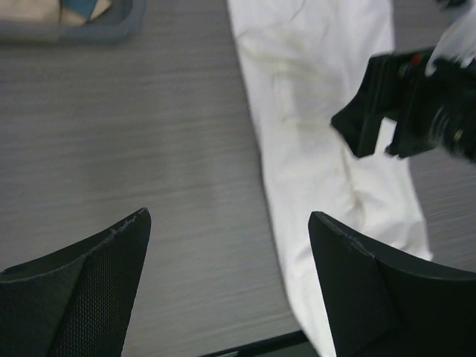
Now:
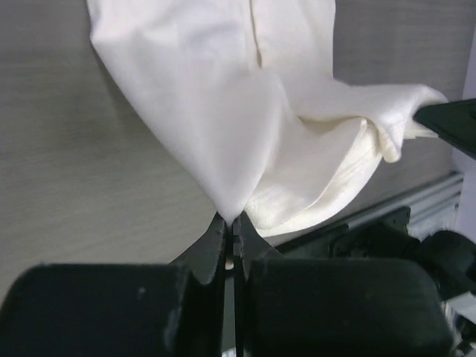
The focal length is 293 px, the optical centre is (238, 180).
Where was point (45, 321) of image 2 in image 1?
on the gripper
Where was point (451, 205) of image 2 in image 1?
out of view
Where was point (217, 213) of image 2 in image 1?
on the gripper
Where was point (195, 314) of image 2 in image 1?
on the gripper
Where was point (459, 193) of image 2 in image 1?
out of view
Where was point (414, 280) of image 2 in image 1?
on the gripper
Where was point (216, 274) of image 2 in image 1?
on the gripper
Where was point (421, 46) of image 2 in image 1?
out of view
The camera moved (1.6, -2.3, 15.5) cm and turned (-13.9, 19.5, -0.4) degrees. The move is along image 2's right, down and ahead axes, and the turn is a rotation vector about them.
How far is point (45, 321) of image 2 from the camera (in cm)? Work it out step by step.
Match in image 1: it moves with the camera, so can't triangulate
Depth ≈ 3.0 cm
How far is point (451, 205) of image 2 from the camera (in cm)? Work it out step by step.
Match in image 1: out of view, so can't triangulate
Depth ≈ 61.1 cm
